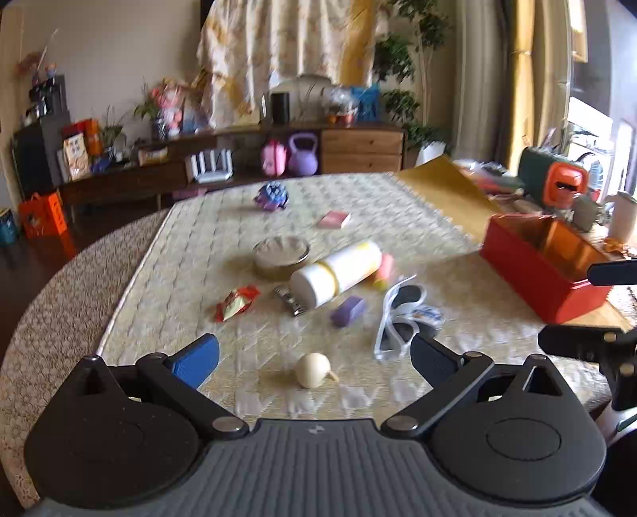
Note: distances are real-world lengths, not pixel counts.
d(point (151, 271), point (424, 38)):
1.95 meters.
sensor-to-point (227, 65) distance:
1.50 meters.
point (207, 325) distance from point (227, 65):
1.83 meters.
